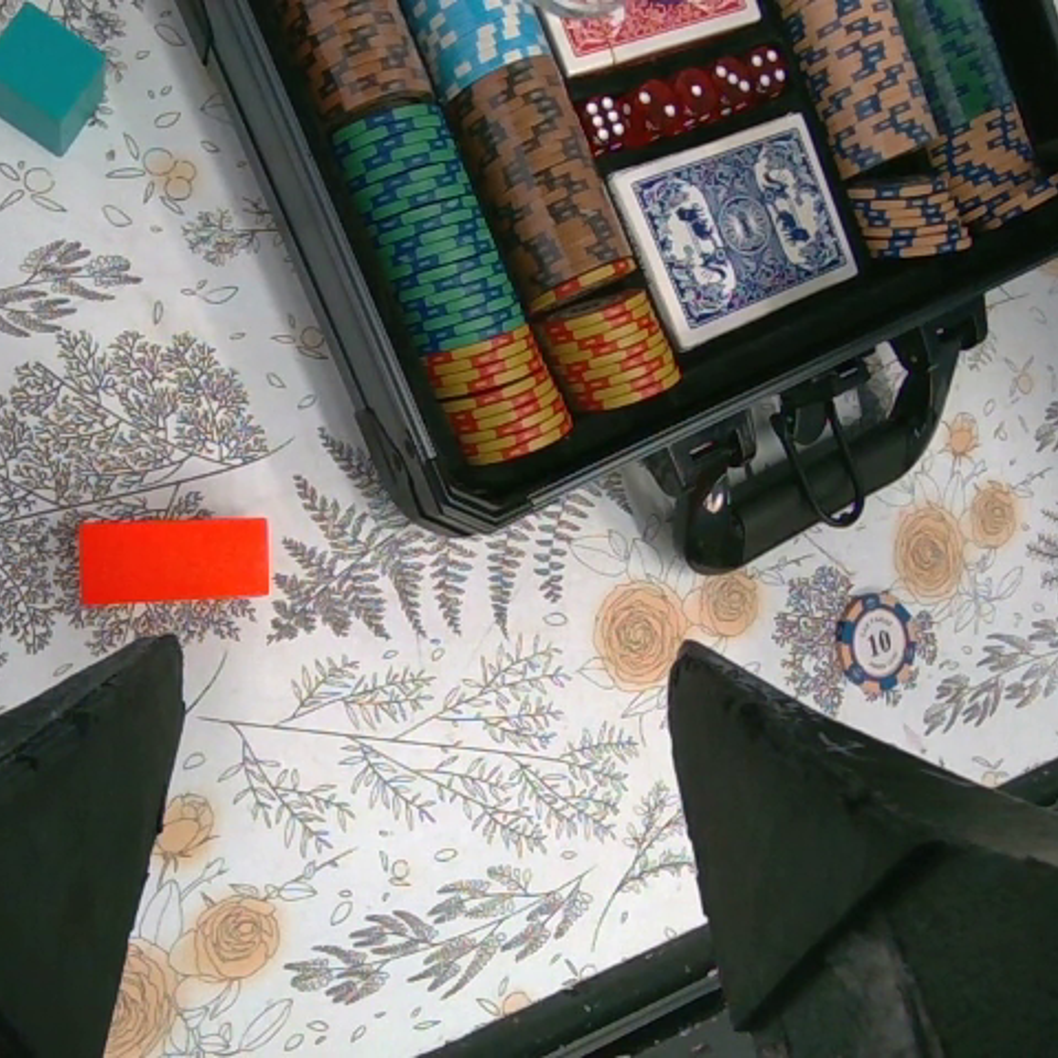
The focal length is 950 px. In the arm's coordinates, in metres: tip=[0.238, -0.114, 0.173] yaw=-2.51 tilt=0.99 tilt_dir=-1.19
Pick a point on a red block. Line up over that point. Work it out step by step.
Red block: pixel (144, 560)
Spot straight below the gripper: (246, 634)
Gap right in the image: about -0.032 m
Gap up in the image: about 0.022 m
Image right, in the arm's axes = (cos(yaw), sin(yaw)) = (cos(-2.51), sin(-2.51)) = (-0.807, -0.590)
Image up, in the arm's axes = (-sin(yaw), cos(yaw)) = (0.590, -0.807)
Move = gap right * image right + gap up * image up = -0.032 * (-0.807, -0.590) + 0.022 * (0.590, -0.807) = (0.039, 0.001) m
Target = tip + move = (0.238, -0.114) + (0.039, 0.001) = (0.277, -0.113) m
Length of the move = sqrt(0.039^2 + 0.001^2) = 0.039 m
Lined up before the move (within 0.02 m)? 0.039 >= 0.02, so no
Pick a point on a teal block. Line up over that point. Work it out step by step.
Teal block: pixel (40, 67)
Spot straight below the gripper: (246, 634)
Gap right in the image: about -0.065 m
Gap up in the image: about 0.159 m
Image right, in the arm's axes = (cos(yaw), sin(yaw)) = (cos(-2.51), sin(-2.51)) = (-0.807, -0.590)
Image up, in the arm's axes = (-sin(yaw), cos(yaw)) = (0.590, -0.807)
Move = gap right * image right + gap up * image up = -0.065 * (-0.807, -0.590) + 0.159 * (0.590, -0.807) = (0.146, -0.090) m
Target = tip + move = (0.238, -0.114) + (0.146, -0.090) = (0.384, -0.204) m
Length of the move = sqrt(0.146^2 + (-0.090)^2) = 0.172 m
Lined up before the move (within 0.02 m)? 0.172 >= 0.02, so no
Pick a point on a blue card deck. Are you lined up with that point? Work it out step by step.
Blue card deck: pixel (728, 210)
Spot straight below the gripper: (246, 634)
Gap right in the image: about 0.165 m
Gap up in the image: about 0.151 m
Image right, in the arm's axes = (cos(yaw), sin(yaw)) = (cos(-2.51), sin(-2.51)) = (-0.807, -0.590)
Image up, in the arm's axes = (-sin(yaw), cos(yaw)) = (0.590, -0.807)
Move = gap right * image right + gap up * image up = 0.165 * (-0.807, -0.590) + 0.151 * (0.590, -0.807) = (-0.044, -0.219) m
Target = tip + move = (0.238, -0.114) + (-0.044, -0.219) = (0.194, -0.333) m
Length of the move = sqrt((-0.044)^2 + (-0.219)^2) = 0.223 m
Lined up (within 0.02 m)? 0.223 >= 0.02, so no
